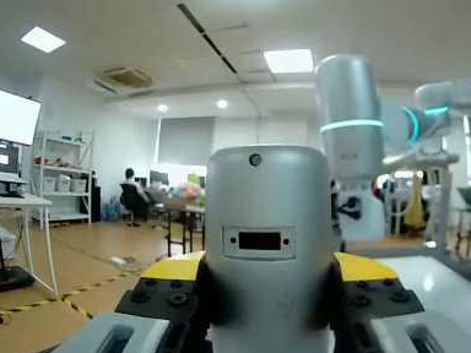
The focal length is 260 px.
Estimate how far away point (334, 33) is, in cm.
274.8
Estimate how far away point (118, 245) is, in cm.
282.1
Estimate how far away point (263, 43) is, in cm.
303.8
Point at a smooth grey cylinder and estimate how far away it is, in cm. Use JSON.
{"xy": [348, 103], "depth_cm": 36.2}
